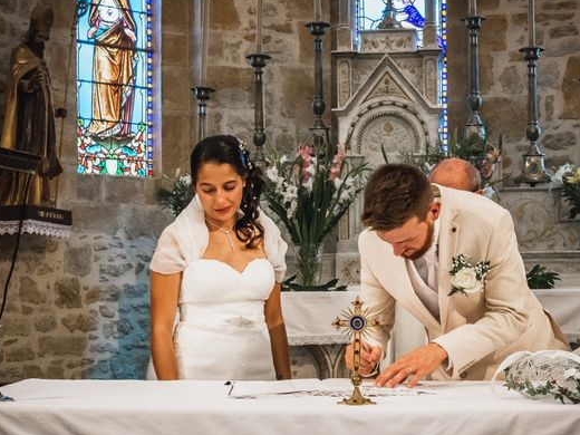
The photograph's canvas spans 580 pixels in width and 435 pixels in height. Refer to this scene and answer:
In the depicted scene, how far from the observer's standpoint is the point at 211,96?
10.3m

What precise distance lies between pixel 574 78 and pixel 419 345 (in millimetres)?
5691

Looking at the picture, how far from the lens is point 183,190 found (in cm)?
857

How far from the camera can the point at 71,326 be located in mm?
9516

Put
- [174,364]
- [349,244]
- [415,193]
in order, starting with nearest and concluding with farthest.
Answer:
1. [415,193]
2. [174,364]
3. [349,244]

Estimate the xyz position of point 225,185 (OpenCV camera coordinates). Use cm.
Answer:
(-27, -13, 437)

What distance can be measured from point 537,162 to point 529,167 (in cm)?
7

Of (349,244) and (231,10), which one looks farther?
(231,10)

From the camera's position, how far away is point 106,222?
982 centimetres

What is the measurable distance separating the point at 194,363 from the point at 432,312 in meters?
1.08

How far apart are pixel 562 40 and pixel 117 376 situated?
5.33 m

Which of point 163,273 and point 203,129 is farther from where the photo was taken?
point 203,129

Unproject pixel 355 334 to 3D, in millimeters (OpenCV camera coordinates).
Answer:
(200, 357, 3200)

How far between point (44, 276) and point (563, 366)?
695 cm

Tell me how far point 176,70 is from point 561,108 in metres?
3.80

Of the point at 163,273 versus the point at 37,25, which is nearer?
the point at 163,273

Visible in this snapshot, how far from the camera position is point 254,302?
4.46 metres

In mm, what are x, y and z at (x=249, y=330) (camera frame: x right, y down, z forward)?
(-172, 478, 4419)

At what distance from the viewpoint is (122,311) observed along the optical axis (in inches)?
389

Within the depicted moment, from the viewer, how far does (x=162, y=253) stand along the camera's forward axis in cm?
431

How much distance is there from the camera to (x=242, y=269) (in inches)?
175

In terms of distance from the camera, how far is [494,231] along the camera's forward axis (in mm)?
3688

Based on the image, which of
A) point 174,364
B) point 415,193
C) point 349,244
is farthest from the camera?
point 349,244
